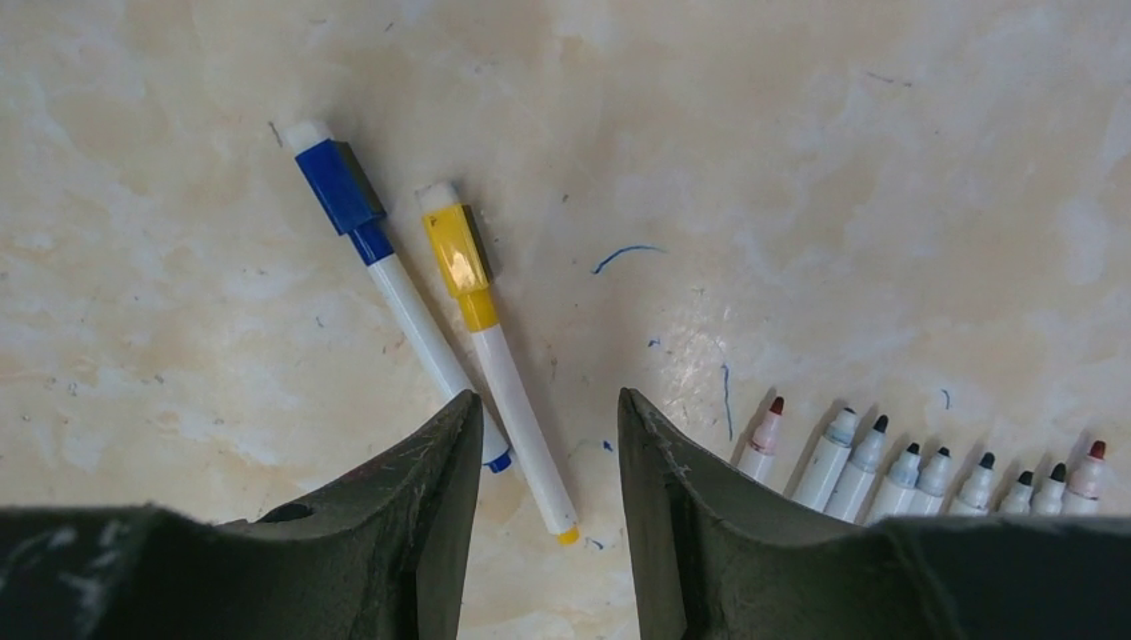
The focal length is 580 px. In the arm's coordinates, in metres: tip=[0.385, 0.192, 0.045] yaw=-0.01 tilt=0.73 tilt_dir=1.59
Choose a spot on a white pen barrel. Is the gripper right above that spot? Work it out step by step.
White pen barrel: at (492, 350)
Spot straight below the gripper: (553, 379)
Error right in the picture ≈ -0.017 m
Error up in the picture ≈ 0.011 m
Picture right, in the arm's axes = (cos(yaw), sin(yaw)) = (cos(-0.01), sin(-0.01)) = (1.000, -0.010)
Picture up, in the arm's axes = (-sin(yaw), cos(yaw)) = (0.010, 1.000)
Move = error right × picture right + error up × picture up = -0.017 × (1.000, -0.010) + 0.011 × (0.010, 1.000) = (-0.017, 0.011) m
Goal = tip + move = (0.385, 0.192) + (-0.017, 0.011) = (0.368, 0.203) m
Distance to move = √((-0.017)² + 0.011²) = 0.02025 m
Lined up (within 0.02 m)? 0.02025 ≥ 0.02, so no
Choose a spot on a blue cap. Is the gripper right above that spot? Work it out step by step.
Blue cap: at (327, 160)
Spot straight below the gripper: (553, 379)
Error right in the picture ≈ -0.059 m
Error up in the picture ≈ 0.061 m
Picture right, in the arm's axes = (cos(yaw), sin(yaw)) = (cos(-0.01), sin(-0.01)) = (1.000, -0.010)
Picture up, in the arm's axes = (-sin(yaw), cos(yaw)) = (0.010, 1.000)
Move = error right × picture right + error up × picture up = -0.059 × (1.000, -0.010) + 0.061 × (0.010, 1.000) = (-0.058, 0.062) m
Goal = tip + move = (0.385, 0.192) + (-0.058, 0.062) = (0.327, 0.254) m
Distance to move = √((-0.058)² + 0.062²) = 0.085 m
Lined up (within 0.02 m)? 0.085 ≥ 0.02, so no
